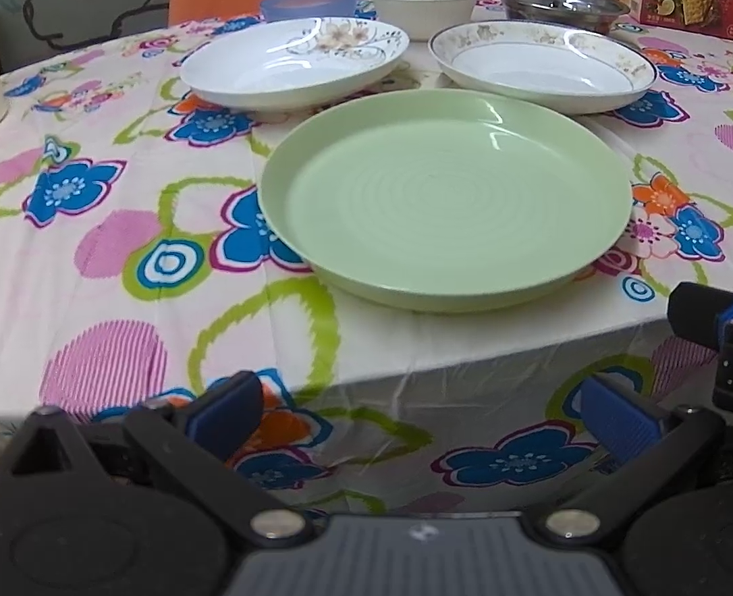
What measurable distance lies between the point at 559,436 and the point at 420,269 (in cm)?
10.4

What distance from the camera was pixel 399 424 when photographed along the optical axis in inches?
7.59

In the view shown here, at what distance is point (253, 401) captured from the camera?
0.446ft

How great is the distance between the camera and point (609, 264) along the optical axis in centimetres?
20.3

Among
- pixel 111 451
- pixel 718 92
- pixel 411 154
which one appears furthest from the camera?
pixel 718 92

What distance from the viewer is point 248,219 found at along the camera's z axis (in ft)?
0.81

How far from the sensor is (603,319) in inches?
7.27

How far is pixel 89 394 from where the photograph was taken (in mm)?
176

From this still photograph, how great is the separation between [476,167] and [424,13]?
0.23 m

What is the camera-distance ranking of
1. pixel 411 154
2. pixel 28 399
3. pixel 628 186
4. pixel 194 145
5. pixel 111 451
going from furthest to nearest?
1. pixel 194 145
2. pixel 411 154
3. pixel 628 186
4. pixel 28 399
5. pixel 111 451

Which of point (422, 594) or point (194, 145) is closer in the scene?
point (422, 594)

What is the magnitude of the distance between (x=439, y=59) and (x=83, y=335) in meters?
0.28

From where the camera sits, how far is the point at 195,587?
0.161 ft

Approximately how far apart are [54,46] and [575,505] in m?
1.93

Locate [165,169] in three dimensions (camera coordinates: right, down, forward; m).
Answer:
(-0.129, -0.078, 0.294)

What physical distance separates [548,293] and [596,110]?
163mm

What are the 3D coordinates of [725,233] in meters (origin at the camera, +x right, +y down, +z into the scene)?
(0.188, -0.031, 0.214)

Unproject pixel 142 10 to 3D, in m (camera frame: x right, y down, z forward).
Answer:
(-0.772, -0.909, 1.334)

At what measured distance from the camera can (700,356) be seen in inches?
8.01

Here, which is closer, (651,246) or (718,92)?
(651,246)

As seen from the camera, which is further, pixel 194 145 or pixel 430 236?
pixel 194 145

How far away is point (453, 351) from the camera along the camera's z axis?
181mm

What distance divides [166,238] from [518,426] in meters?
0.19
